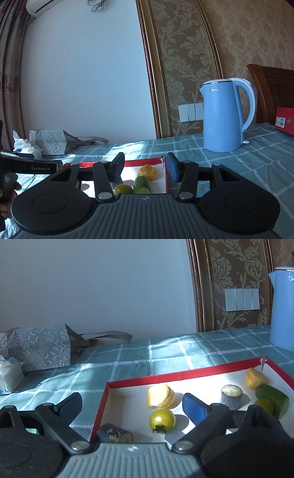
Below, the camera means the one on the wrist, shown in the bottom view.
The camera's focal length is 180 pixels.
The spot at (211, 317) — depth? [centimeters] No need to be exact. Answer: 64
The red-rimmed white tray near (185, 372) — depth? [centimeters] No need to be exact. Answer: 31
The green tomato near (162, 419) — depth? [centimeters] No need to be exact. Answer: 21
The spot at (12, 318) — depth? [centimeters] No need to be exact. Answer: 69
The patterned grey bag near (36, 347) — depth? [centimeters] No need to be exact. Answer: 44
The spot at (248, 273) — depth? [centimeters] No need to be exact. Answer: 58
